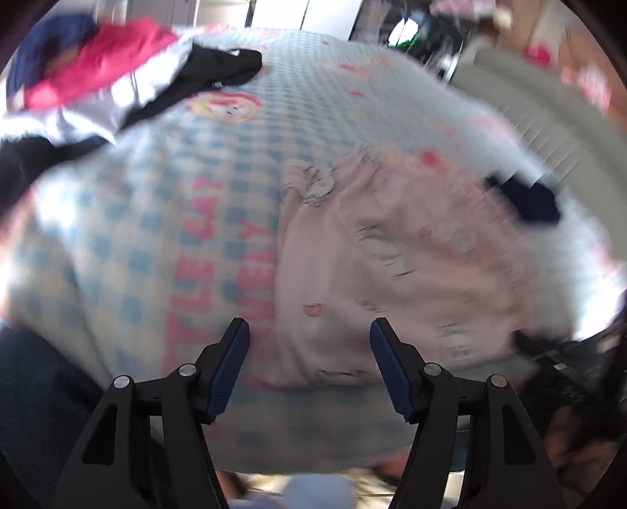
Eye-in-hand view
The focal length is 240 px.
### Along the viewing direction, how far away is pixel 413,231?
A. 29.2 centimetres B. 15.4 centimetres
B

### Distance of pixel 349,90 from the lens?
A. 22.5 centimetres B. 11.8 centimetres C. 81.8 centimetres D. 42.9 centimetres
D

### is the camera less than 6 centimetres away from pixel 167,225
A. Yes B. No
B

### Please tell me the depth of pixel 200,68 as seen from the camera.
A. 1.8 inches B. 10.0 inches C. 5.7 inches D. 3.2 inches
B

